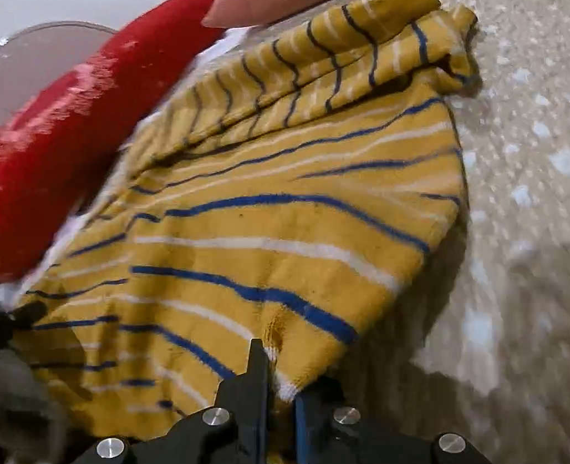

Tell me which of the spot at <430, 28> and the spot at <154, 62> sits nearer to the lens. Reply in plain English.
The spot at <430, 28>, by the look of it.
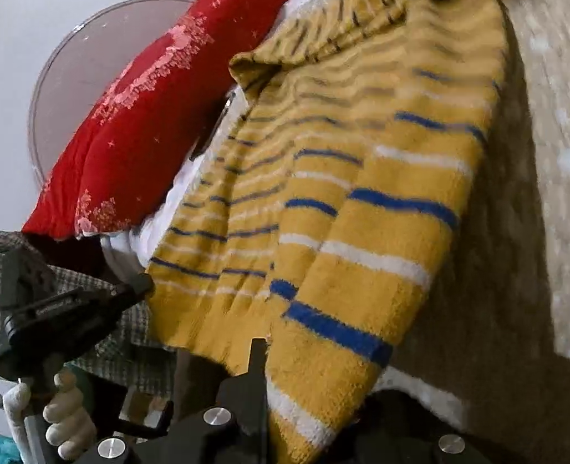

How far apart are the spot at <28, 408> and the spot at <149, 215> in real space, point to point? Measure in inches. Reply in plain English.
I'd say 20.9 inches.
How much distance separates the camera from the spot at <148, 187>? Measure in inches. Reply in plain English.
26.5 inches or so.
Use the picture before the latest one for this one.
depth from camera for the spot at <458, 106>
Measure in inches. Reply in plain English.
The spot at <458, 106> sits about 7.8 inches away.
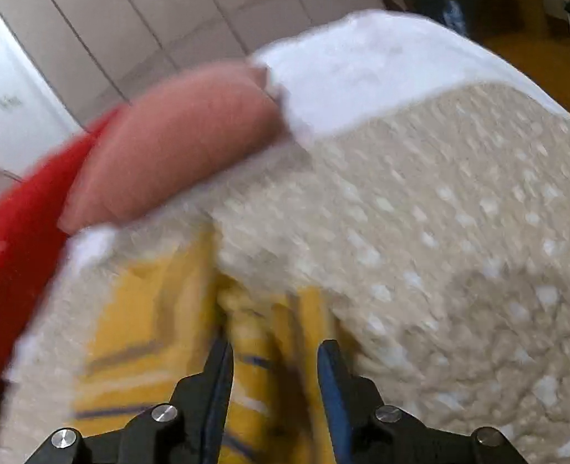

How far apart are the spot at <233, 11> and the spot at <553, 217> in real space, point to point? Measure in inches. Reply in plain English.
I'd say 79.4 inches.
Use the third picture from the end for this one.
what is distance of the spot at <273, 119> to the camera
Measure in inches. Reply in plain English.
Close to 11.7 inches.
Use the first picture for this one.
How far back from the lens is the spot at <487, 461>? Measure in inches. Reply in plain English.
Its depth is about 2.1 inches.
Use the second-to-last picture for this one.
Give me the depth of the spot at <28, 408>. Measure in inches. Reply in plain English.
Somewhere near 8.1 inches.
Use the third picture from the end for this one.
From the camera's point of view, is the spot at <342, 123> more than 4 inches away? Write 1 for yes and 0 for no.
1
